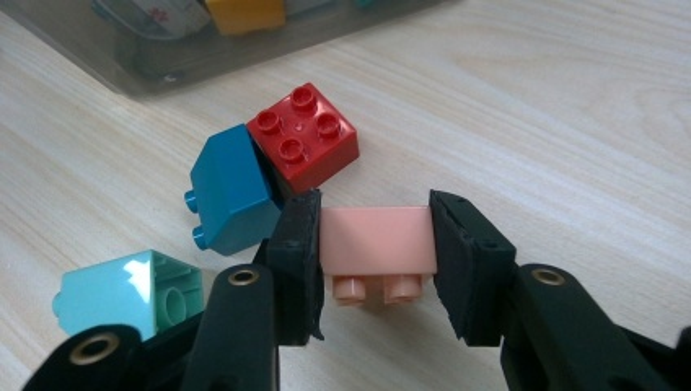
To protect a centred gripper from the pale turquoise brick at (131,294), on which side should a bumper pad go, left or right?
Left
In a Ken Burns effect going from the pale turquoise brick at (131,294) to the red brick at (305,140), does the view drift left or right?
Right
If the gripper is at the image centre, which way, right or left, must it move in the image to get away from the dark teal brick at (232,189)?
Right
